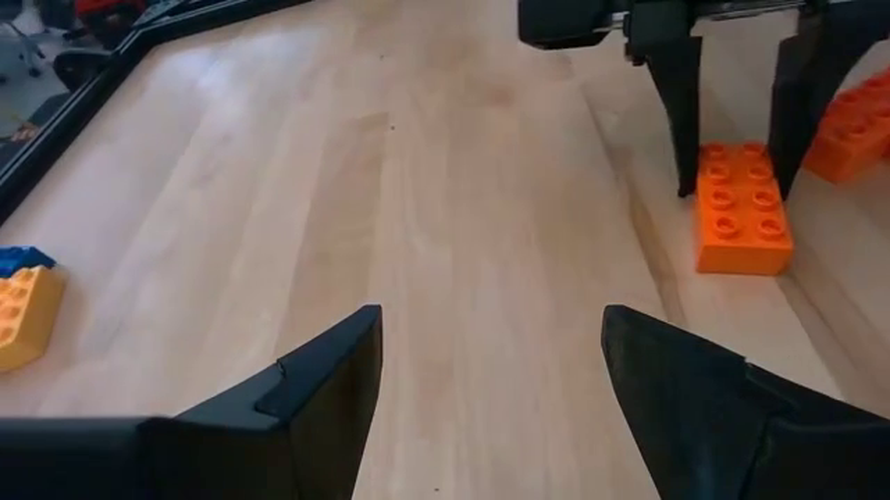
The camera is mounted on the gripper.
- range to the block near (744,209): 19.4 cm
- the block near (744,209) horizontal offset from tool tip: 11.8 cm to the right
